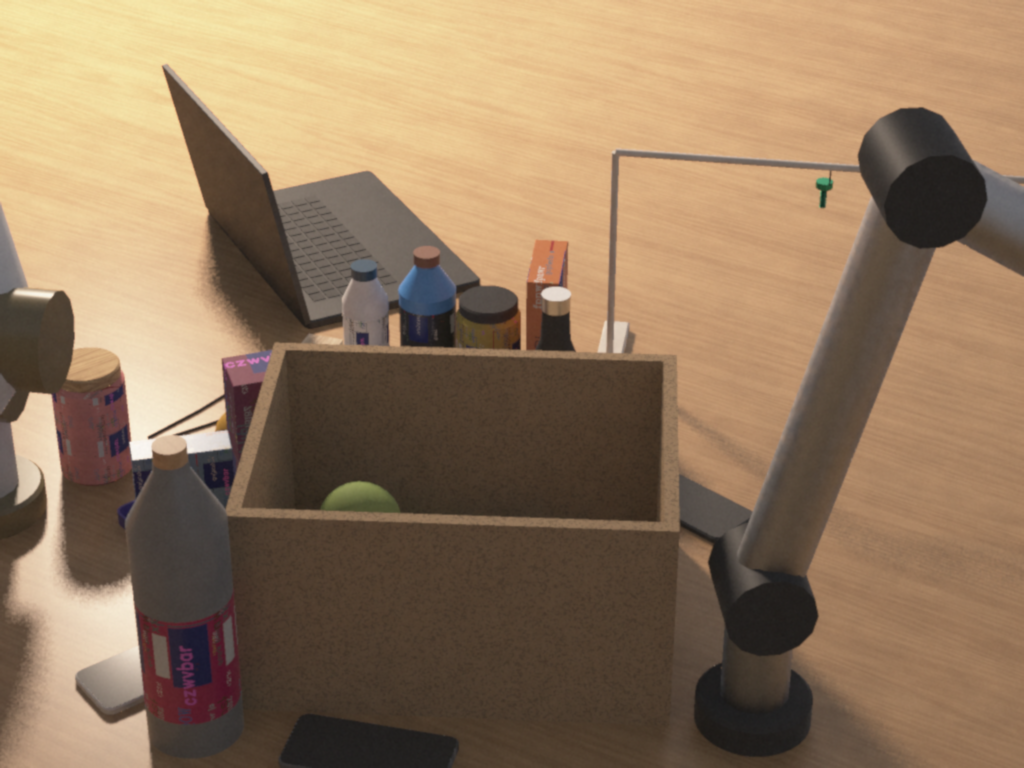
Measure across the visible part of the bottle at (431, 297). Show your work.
Actual span: about 6.3 cm
Edge pixels: (399, 297), (455, 297)
Apparent span = 455 - 399 = 56 px
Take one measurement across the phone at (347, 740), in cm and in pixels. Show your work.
Actual span: about 15.5 cm
Edge pixels: (287, 740), (457, 740)
Apparent span = 457 - 287 = 170 px
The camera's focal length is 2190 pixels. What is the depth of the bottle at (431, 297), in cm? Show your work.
Distance = focal length * actual span / apparent span = 2190 * 6.3 / 56 = 246.4 cm
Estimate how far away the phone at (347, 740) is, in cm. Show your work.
Distance = focal length * actual span / apparent span = 2190 * 15.5 / 170 = 199.7 cm
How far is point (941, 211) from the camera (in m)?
1.714
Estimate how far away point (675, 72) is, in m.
3.295
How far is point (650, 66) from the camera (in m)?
3.314
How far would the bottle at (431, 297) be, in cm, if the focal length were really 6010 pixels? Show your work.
Distance = focal length * actual span / apparent span = 6010 * 6.3 / 56 = 676.1 cm
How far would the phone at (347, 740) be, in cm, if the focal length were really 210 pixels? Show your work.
Distance = focal length * actual span / apparent span = 210 * 15.5 / 170 = 19.1 cm
